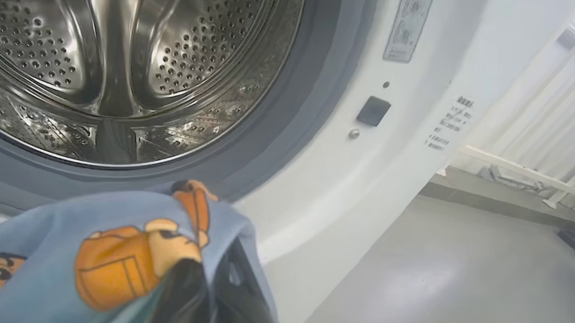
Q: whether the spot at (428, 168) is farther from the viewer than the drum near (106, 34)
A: No.
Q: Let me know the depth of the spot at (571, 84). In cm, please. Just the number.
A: 148.8
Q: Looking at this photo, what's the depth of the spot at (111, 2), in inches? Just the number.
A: 17.5
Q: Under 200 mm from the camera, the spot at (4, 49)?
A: No.
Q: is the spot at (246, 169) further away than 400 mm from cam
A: No.
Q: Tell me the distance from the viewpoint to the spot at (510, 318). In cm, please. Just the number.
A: 105.0
